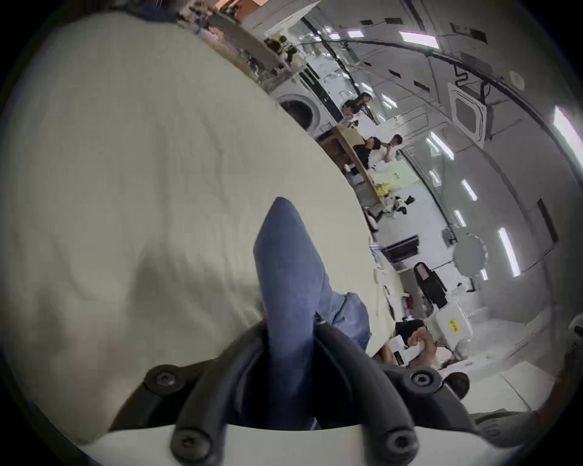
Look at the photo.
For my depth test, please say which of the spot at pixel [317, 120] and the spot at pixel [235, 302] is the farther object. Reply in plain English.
That would be the spot at pixel [317, 120].
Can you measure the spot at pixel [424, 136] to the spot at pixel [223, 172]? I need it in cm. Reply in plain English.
~834 cm
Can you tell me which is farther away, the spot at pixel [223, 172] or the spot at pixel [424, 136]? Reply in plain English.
It would be the spot at pixel [424, 136].
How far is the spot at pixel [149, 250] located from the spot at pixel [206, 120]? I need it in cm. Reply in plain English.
approx 25 cm
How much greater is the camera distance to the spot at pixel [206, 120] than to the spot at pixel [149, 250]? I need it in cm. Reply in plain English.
It's 12 cm deeper.
